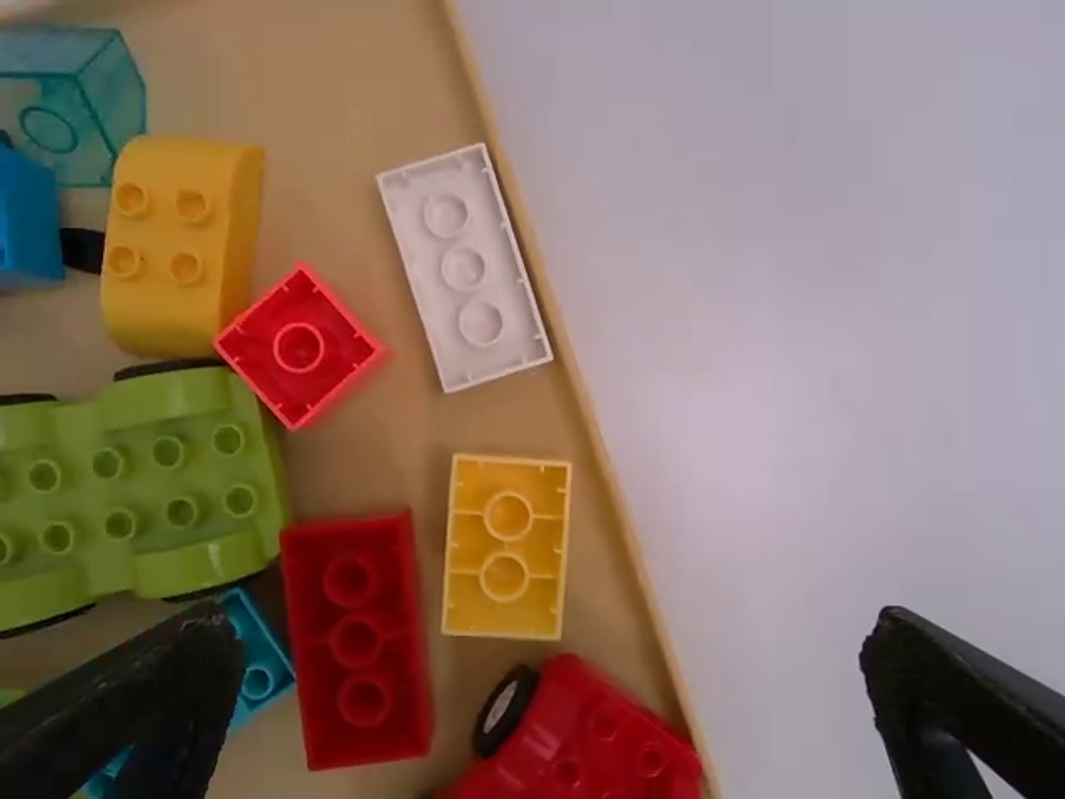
[request] Which way, left or right, should the view swing so the shot moves off the red car and onto the rounded yellow block at <180, 245>?
[reply] Left
[request] Exchanging the white block at <463, 268> with the rounded yellow block at <180, 245>, does the white block at <463, 268> travel toward the image's right or left side?
[reply] Left
[request] A crop window starts centred on the image; to bring it closer to the red square block at <302, 348>, should it slide right or left?
[reply] Left
[request] Counting the dark red block at <358, 636> and the red car, how many lie further left in the image than the red car: none or one?
[reply] One
